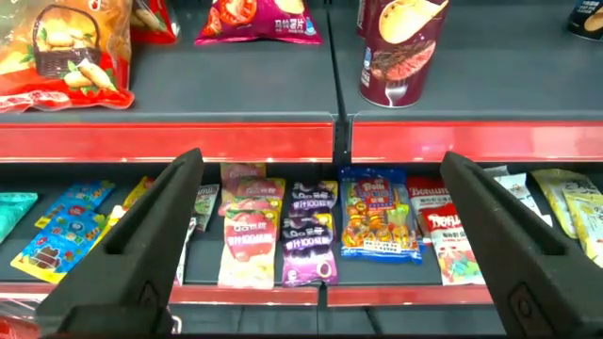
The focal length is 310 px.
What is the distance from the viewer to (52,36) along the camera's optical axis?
1.010ft

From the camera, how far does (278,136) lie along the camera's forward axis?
0.294m

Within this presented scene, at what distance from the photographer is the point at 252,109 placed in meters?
0.297

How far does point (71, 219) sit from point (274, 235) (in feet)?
1.550

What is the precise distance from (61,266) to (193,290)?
283 millimetres

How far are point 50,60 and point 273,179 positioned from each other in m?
0.517

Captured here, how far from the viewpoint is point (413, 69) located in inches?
11.00

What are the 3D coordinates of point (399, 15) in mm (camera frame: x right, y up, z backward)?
(82, 131, -253)

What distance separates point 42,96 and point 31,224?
0.581 meters

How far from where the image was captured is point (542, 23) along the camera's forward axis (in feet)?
1.447

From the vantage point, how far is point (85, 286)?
0.067 m

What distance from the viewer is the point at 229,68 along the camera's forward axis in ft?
1.206

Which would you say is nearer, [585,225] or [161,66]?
[161,66]

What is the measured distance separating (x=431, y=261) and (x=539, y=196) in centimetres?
35.2

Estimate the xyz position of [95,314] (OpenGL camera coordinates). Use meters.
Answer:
(-0.041, -0.028, -0.061)

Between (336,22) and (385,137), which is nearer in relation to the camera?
(385,137)

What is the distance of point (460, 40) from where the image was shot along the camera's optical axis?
0.401 meters

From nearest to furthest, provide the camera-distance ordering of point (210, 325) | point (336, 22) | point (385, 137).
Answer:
point (385, 137), point (336, 22), point (210, 325)

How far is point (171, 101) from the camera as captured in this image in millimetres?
318

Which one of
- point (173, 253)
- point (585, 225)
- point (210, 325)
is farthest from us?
point (210, 325)

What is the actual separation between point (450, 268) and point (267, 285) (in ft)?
1.207

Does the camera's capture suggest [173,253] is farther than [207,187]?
No

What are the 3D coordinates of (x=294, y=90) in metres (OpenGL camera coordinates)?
(-0.006, 0.087, -0.321)
